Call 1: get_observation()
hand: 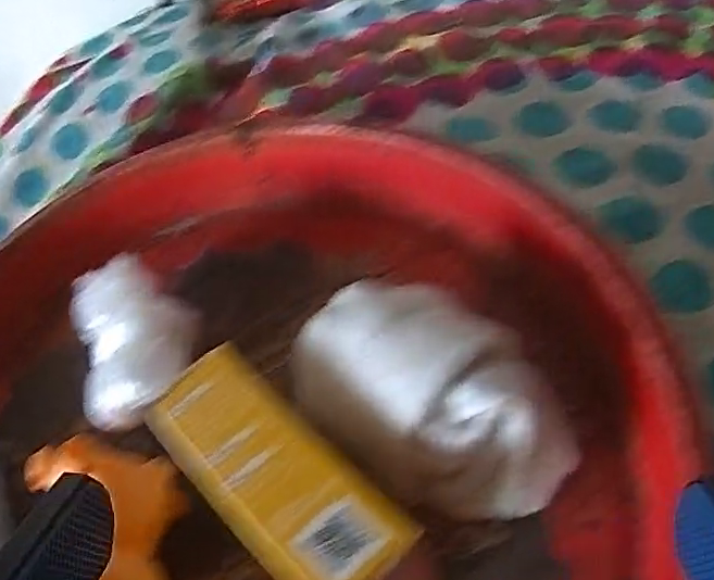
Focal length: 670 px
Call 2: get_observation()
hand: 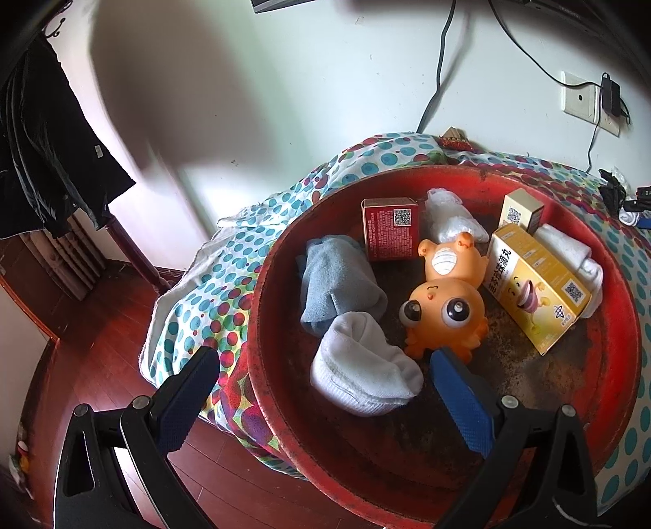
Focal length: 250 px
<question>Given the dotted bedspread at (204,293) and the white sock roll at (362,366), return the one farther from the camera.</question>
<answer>dotted bedspread</answer>
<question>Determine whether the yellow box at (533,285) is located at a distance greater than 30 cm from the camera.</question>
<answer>Nope</answer>
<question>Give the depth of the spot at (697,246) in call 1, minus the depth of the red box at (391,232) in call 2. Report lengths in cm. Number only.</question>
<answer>5.6</answer>
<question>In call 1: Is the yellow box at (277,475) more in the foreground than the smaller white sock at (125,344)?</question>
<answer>Yep</answer>
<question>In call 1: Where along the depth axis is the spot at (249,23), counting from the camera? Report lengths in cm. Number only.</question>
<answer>41.6</answer>
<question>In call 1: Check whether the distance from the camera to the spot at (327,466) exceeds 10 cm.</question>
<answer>Yep</answer>
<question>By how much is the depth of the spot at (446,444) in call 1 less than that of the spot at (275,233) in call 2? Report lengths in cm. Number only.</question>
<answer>32.8</answer>
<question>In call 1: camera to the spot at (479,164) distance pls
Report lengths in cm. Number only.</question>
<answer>23.8</answer>
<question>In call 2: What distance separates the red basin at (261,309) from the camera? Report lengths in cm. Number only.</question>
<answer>16.0</answer>
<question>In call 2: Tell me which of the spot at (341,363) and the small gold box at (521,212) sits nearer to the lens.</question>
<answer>spot at (341,363)</answer>
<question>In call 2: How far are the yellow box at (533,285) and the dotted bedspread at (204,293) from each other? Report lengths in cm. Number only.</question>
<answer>44.9</answer>
